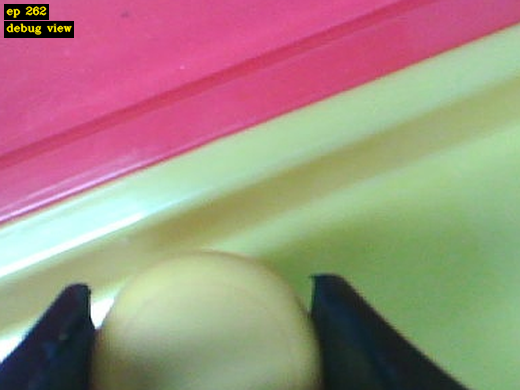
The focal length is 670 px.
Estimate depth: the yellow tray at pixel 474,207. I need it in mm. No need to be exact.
193 millimetres.
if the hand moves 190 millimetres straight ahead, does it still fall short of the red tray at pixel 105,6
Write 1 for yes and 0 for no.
0
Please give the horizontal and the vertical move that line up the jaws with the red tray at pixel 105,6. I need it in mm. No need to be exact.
Left by 33 millimetres, up by 40 millimetres.
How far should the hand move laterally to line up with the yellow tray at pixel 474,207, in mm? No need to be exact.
Right by 76 millimetres.
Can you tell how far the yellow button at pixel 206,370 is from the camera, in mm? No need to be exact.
99 millimetres.
